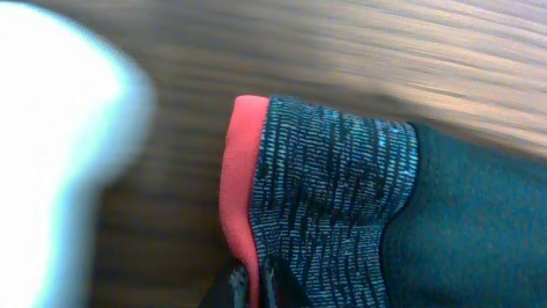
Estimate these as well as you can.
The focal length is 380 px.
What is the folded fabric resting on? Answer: The fabric is lying on a brown surface with a wood-grain look.
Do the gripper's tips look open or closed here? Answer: Nearly closed
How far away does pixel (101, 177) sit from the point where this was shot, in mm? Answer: roughly 100 mm
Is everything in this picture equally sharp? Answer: No, the ribbed fabric in the middle is fairly clear, while the pale shape on the left and the background are blurry.
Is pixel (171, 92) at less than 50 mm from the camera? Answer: no
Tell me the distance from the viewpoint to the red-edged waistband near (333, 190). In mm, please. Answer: roughly 105 mm
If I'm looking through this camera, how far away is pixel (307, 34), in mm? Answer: roughly 122 mm
